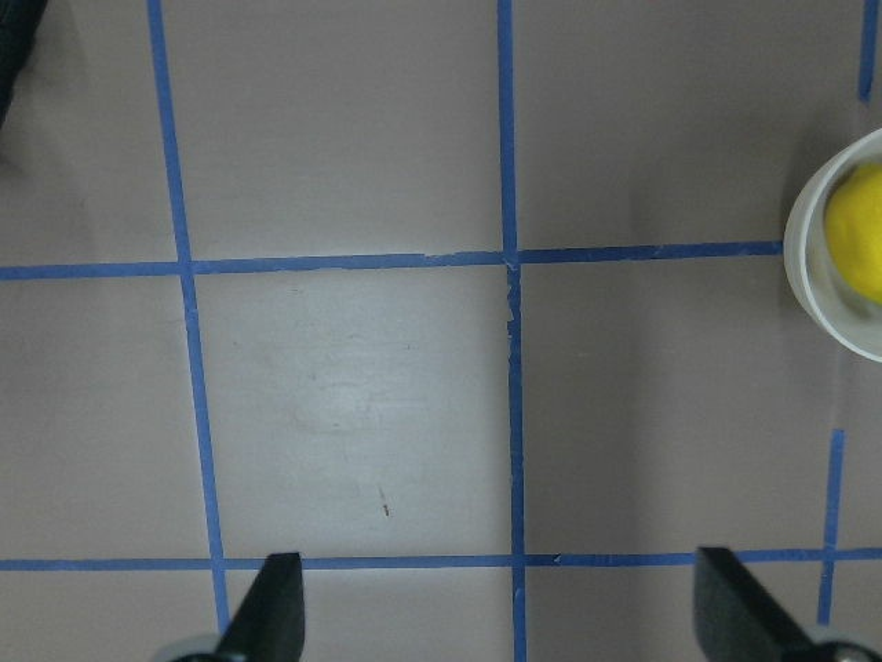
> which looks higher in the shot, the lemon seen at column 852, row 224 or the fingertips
the lemon seen at column 852, row 224
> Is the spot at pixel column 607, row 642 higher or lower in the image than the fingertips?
lower
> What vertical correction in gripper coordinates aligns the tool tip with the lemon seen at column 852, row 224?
up by 99 millimetres
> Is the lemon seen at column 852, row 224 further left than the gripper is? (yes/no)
no
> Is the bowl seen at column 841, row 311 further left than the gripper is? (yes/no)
no
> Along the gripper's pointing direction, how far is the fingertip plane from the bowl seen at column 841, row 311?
306 millimetres
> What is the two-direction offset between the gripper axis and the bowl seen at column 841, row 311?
right by 270 millimetres, up by 40 millimetres
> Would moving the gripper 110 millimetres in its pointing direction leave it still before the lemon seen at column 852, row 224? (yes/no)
yes
